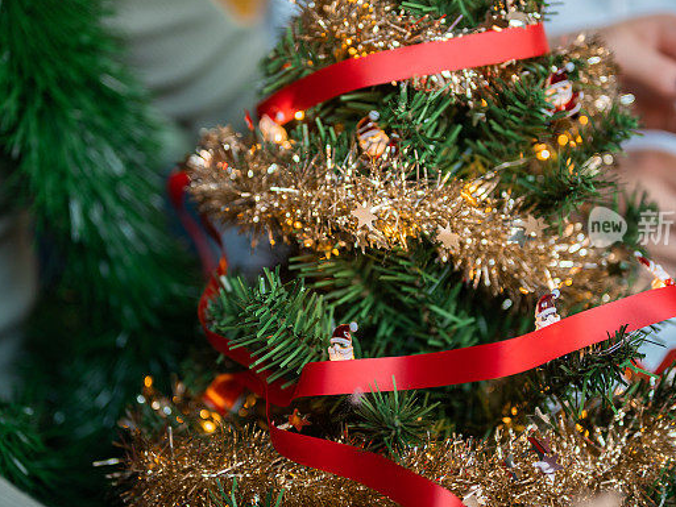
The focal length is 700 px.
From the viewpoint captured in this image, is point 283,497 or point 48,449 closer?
point 283,497

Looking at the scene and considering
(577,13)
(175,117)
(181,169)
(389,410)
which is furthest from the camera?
(175,117)

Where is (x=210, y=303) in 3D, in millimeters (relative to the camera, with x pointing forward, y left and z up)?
(398, 72, -28)

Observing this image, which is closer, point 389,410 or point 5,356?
point 389,410

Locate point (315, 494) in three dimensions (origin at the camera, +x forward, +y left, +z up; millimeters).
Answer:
(356, 11, -121)

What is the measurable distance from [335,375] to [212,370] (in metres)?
0.15

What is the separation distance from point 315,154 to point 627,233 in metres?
0.20

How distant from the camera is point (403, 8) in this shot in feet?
1.16

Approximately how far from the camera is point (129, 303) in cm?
61

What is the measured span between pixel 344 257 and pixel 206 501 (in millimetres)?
145

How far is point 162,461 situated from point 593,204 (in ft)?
0.92

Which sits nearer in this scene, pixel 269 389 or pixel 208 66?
pixel 269 389

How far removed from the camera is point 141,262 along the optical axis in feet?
2.01

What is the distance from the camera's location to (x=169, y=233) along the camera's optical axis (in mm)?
666

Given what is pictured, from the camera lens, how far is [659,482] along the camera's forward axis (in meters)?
0.35

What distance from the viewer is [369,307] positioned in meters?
0.38

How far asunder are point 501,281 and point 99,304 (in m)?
0.39

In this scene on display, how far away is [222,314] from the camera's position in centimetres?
39

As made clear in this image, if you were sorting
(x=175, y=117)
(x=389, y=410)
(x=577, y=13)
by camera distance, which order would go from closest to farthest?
1. (x=389, y=410)
2. (x=577, y=13)
3. (x=175, y=117)

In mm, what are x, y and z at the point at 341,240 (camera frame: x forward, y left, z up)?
(355, -2, 7)

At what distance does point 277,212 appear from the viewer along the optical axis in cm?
35

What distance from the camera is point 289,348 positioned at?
0.34 metres

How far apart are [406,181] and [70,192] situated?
12.7 inches
